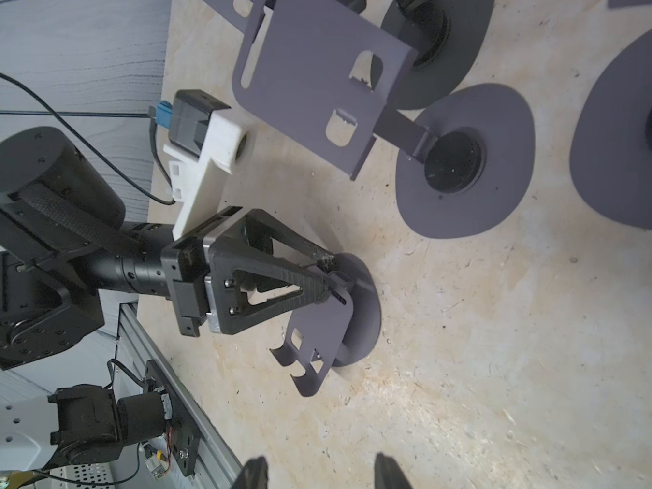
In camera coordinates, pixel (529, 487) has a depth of 16.0 cm.
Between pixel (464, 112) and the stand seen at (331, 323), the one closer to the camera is pixel (464, 112).
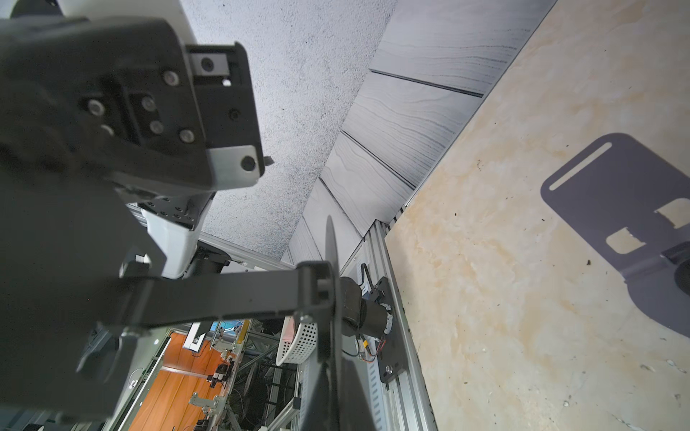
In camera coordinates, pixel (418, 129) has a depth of 56.7 cm.
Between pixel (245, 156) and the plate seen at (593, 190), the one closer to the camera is pixel (245, 156).
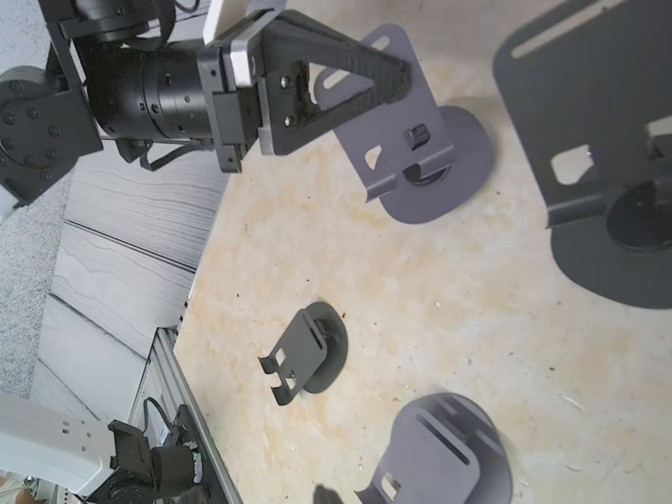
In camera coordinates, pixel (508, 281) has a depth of 27.3 cm.
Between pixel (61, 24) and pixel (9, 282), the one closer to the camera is pixel (61, 24).
